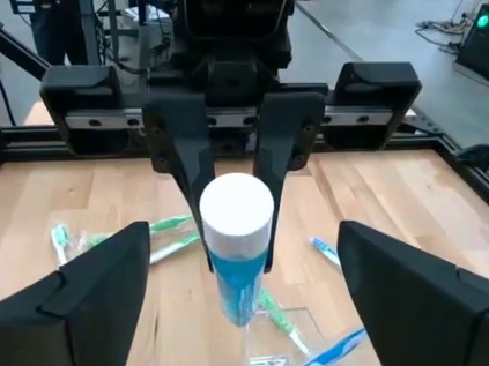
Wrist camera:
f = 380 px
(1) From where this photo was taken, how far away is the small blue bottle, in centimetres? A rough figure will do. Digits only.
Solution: 12
